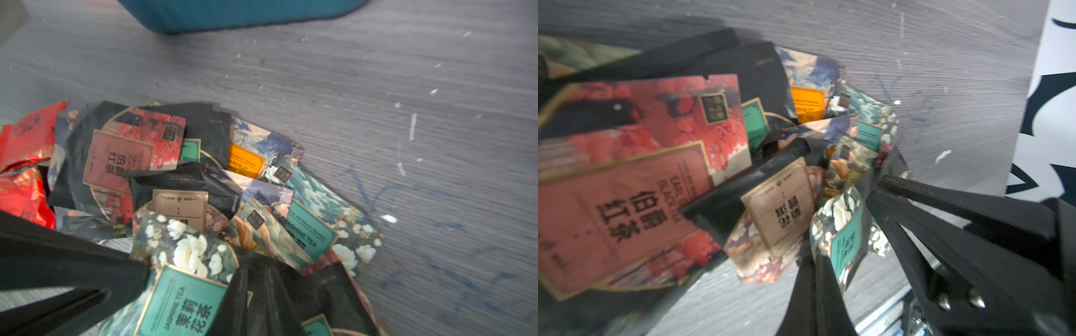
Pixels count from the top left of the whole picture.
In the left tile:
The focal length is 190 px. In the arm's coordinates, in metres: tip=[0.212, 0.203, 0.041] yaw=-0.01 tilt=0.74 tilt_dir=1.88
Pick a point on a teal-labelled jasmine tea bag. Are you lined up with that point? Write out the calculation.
Teal-labelled jasmine tea bag: at (180, 293)
Where the gripper would land if it went straight down: (262, 276)
Error right in the picture: about -0.037 m
Error up in the picture: about -0.007 m
Picture right, in the arm's axes = (cos(yaw), sin(yaw)) = (cos(-0.01), sin(-0.01)) = (1.000, -0.010)
Picture up, in the arm's axes = (-sin(yaw), cos(yaw)) = (0.010, 1.000)
Move = error right * picture right + error up * picture up = -0.037 * (1.000, -0.010) + (-0.007) * (0.010, 1.000) = (-0.037, -0.007) m
New position = tip + move = (0.212, 0.203) + (-0.037, -0.007) = (0.175, 0.196) m
Distance to move = sqrt((-0.037)^2 + (-0.007)^2) = 0.038 m
Lined up (within 0.02 m)? 0.038 >= 0.02, so no
